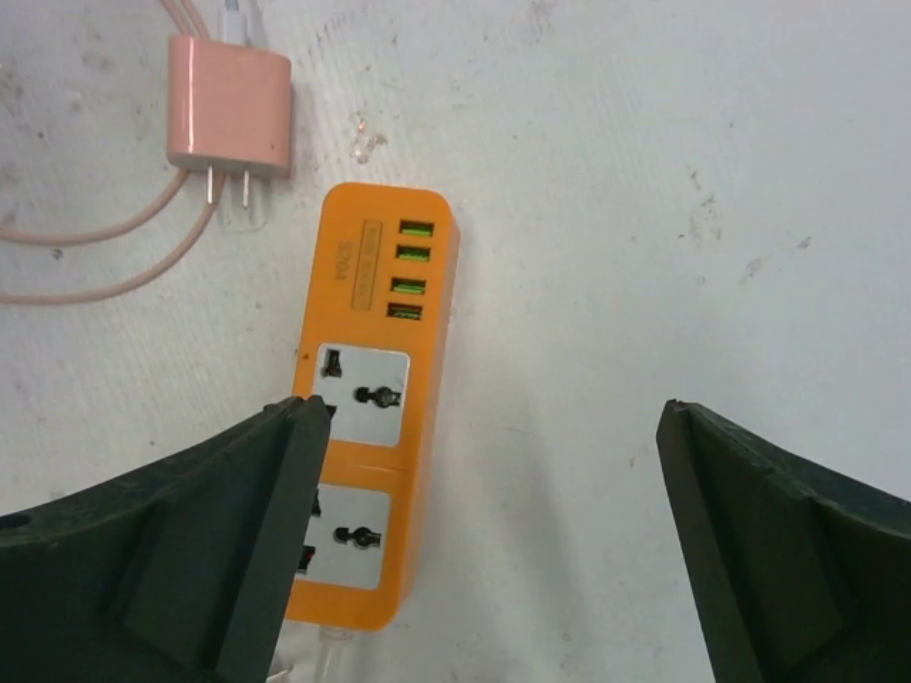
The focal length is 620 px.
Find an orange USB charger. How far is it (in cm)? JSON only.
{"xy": [376, 319], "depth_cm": 21.9}
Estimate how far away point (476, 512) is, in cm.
27.4
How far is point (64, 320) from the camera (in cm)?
23.7
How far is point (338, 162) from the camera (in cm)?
25.8
